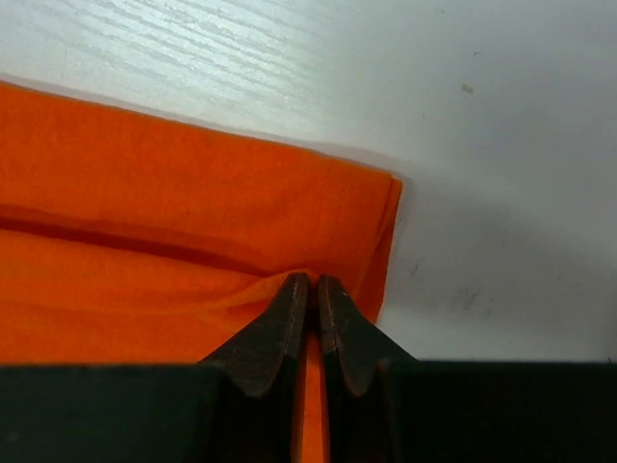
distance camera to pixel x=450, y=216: 6.8 inches
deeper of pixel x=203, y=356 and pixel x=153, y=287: Pixel x=153, y=287
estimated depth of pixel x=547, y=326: 7.2 inches
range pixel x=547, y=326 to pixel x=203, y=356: 5.8 inches
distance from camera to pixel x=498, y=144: 6.5 inches
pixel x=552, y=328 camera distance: 7.2 inches
